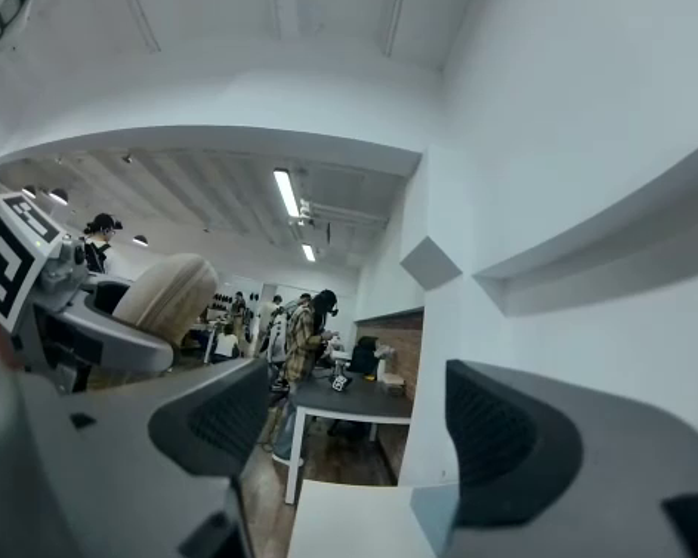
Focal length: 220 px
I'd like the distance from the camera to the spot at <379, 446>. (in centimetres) 196
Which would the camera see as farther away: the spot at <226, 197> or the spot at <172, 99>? spot at <226, 197>
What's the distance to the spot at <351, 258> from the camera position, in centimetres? 546
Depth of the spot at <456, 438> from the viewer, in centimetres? 8
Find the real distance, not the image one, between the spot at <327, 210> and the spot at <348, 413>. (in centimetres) 267
